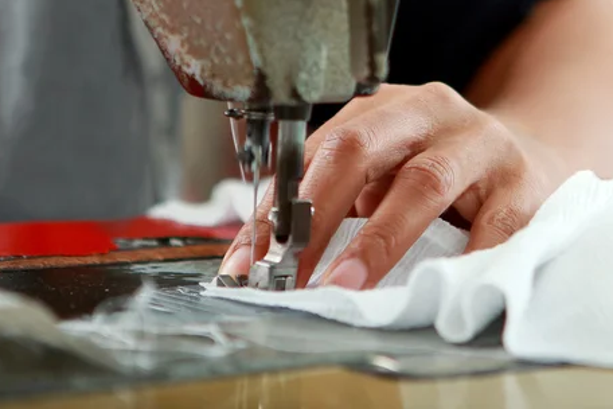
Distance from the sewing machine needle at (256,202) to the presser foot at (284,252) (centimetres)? roughly 1.5 cm
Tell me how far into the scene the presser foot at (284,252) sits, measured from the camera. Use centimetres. roughly 42.6 cm
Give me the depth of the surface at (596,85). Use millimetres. roughly 608 mm
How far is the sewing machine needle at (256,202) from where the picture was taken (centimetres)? roughly 43.2 cm
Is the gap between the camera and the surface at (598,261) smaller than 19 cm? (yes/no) no
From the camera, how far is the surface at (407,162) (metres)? roughly 0.454 m
